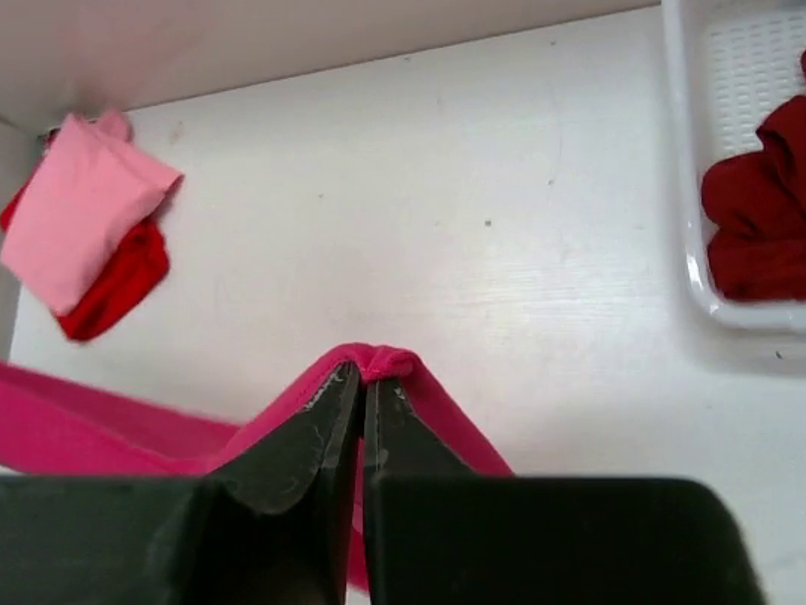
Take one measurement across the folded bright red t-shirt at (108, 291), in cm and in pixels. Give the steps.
Actual span ~ 18.1 cm
Endpoints: (67, 333), (163, 237)
Span in pixels = sqrt((163 - 67)**2 + (333 - 237)**2) = 136 px
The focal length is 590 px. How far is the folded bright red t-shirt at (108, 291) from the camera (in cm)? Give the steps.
Depth = focal length * actual span / span in pixels = 590 * 18.1 / 136 = 78.5 cm
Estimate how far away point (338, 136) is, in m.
0.69
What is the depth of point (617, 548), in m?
0.03
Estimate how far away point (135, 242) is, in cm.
76.3
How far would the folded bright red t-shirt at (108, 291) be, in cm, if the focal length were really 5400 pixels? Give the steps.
Depth = focal length * actual span / span in pixels = 5400 * 18.1 / 136 = 718.7 cm
